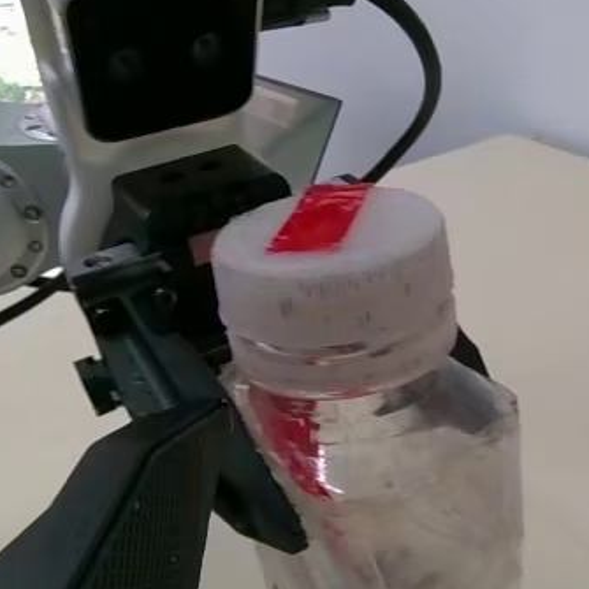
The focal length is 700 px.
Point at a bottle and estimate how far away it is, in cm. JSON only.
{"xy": [366, 498], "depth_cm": 12.7}
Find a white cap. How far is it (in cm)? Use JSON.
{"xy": [371, 292], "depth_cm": 11.5}
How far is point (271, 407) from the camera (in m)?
0.128
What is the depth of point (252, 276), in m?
0.116
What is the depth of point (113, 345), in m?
0.164
